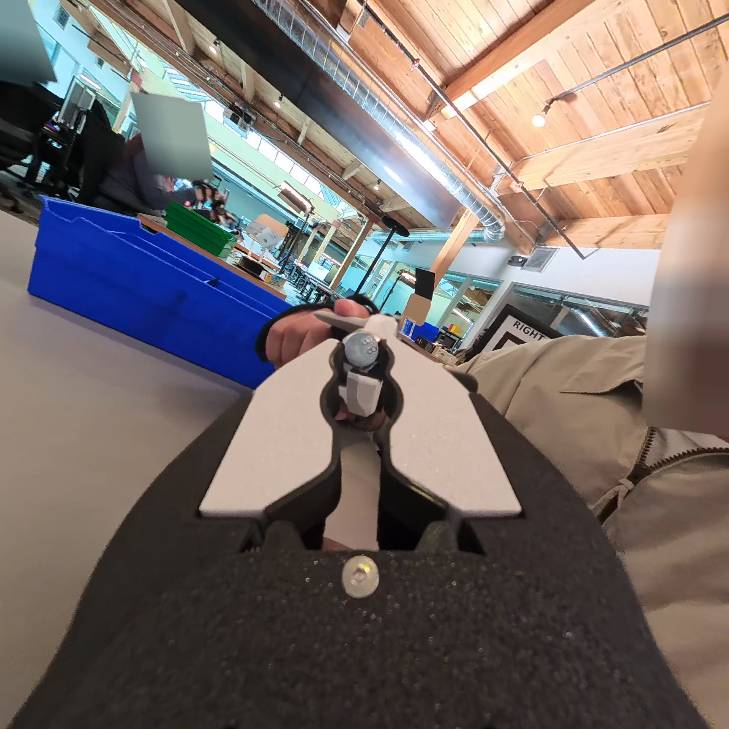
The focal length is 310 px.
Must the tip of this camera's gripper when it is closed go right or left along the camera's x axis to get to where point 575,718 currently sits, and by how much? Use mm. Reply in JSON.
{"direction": "right", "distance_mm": 26}

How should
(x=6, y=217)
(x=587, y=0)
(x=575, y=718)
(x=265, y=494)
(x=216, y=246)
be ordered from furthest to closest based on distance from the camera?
(x=587, y=0) > (x=216, y=246) > (x=6, y=217) > (x=265, y=494) > (x=575, y=718)

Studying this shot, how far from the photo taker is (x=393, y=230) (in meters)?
3.816

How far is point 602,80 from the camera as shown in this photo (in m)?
2.516

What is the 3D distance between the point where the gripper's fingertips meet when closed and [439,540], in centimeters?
9.7

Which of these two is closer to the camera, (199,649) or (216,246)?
(199,649)

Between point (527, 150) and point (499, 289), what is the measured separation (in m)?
1.773

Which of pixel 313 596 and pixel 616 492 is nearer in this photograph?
pixel 313 596

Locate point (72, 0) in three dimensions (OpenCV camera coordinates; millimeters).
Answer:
(-4527, -5640, 4745)

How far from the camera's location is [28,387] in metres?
0.223

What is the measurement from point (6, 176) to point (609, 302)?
21.862ft

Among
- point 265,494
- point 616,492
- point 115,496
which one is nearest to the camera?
point 265,494

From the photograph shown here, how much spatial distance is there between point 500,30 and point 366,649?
160.04 inches

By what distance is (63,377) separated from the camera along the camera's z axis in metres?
0.249

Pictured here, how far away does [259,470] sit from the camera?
71 millimetres

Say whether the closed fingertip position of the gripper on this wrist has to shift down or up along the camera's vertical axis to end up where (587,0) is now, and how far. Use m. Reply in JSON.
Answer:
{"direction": "up", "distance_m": 2.227}

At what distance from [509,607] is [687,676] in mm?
339

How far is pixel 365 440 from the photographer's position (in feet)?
1.563

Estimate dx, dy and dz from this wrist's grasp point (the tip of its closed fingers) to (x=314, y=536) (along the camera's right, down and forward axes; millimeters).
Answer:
(-37, 143, 95)

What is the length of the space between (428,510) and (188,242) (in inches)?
69.78

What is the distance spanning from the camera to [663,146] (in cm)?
245.5

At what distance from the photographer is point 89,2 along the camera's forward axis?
467.9cm

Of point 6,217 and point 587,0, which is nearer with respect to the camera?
point 6,217

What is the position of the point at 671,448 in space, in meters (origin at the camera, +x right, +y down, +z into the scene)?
(0.303, 0.083, 0.303)

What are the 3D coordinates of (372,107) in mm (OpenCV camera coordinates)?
(82, -2724, 3238)

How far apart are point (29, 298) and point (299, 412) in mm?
416

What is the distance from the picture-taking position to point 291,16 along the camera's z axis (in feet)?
9.005
